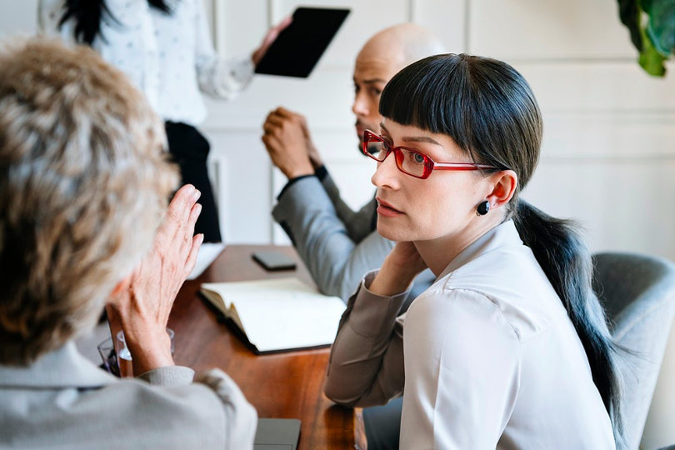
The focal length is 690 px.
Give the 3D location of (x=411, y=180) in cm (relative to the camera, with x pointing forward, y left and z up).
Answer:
(104, -11, 7)

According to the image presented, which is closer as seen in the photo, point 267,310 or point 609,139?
point 267,310

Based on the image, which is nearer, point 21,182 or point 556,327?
point 21,182

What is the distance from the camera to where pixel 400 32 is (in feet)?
5.90

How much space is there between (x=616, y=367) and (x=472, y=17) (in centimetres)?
265

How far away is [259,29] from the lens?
345 cm

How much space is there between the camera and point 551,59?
3.41m

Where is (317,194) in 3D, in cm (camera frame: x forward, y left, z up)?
(171, 5, 8)

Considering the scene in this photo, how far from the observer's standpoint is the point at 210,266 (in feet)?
6.22

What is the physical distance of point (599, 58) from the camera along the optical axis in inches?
134

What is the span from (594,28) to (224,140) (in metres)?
1.93

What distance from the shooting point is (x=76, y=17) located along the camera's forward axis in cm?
213

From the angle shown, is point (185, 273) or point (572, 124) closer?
point (185, 273)

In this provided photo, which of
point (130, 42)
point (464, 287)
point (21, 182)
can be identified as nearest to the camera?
point (21, 182)

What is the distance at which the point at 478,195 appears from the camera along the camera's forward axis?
103 centimetres

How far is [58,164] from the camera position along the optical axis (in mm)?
552

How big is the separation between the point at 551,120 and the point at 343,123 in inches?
41.1

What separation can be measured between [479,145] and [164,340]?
1.68ft

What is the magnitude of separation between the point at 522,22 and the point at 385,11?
26.9 inches

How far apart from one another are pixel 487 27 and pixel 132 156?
309 centimetres

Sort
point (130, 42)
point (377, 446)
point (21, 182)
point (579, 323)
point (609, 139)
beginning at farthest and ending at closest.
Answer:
point (609, 139) → point (130, 42) → point (377, 446) → point (579, 323) → point (21, 182)

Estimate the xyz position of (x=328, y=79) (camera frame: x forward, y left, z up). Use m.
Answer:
(3.46, 0.04, 0.73)

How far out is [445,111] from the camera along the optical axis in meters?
0.98
